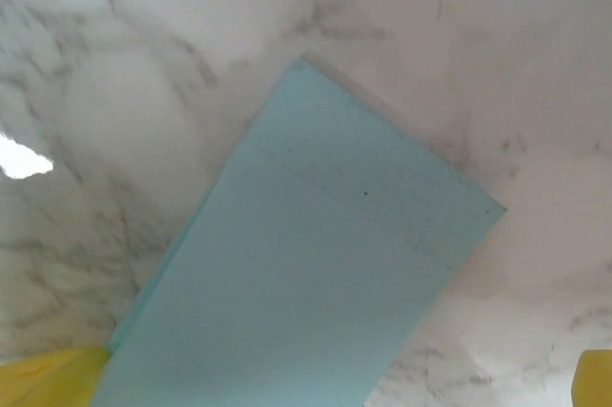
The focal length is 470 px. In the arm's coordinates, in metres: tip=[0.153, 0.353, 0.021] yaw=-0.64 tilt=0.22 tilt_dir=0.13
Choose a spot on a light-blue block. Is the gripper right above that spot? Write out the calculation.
Light-blue block: pixel (306, 295)
Going straight down, the gripper lands at: (345, 351)
Gap right in the picture ≈ -0.008 m
Gap up in the picture ≈ 0.014 m
Picture right, in the arm's axes = (cos(yaw), sin(yaw)) = (cos(-0.64), sin(-0.64)) = (0.802, -0.597)
Picture up, in the arm's axes = (-sin(yaw), cos(yaw)) = (0.597, 0.802)
Move = gap right × picture right + gap up × picture up = -0.008 × (0.802, -0.597) + 0.014 × (0.597, 0.802) = (0.002, 0.016) m
Goal = tip + move = (0.153, 0.353) + (0.002, 0.016) = (0.155, 0.369) m
Distance to move = √(0.002² + 0.016²) = 0.016 m
Lined up (within 0.02 m)? 0.016 < 0.02, so yes
